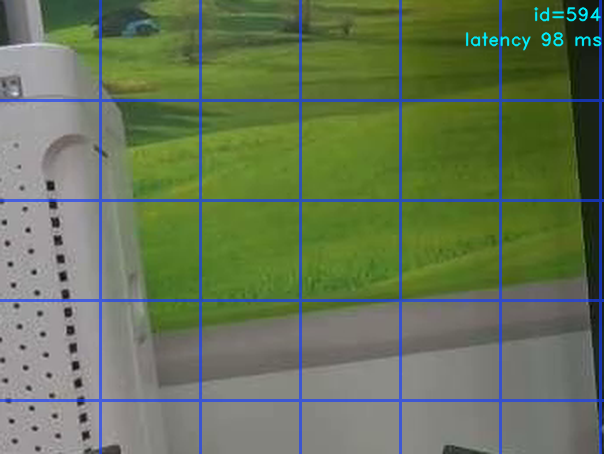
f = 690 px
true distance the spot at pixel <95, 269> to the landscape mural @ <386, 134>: 62.4 cm.
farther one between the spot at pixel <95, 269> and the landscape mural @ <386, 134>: The landscape mural @ <386, 134>.
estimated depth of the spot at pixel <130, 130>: 102.6 cm.
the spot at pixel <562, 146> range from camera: 108.5 cm.
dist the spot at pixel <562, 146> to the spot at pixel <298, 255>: 43.1 cm.
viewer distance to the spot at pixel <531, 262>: 107.8 cm.
